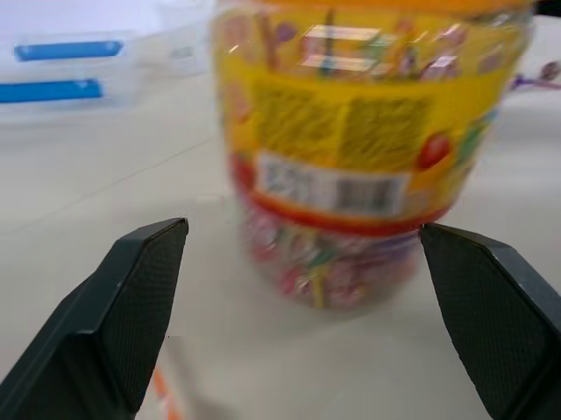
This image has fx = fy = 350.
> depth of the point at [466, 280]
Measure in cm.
approx. 7.9 cm
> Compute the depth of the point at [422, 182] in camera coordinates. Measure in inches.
approx. 4.4 in
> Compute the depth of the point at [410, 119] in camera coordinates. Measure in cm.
approx. 9.7 cm
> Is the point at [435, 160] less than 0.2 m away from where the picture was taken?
yes
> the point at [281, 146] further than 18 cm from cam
no
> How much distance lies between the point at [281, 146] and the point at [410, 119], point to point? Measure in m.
approx. 0.040 m
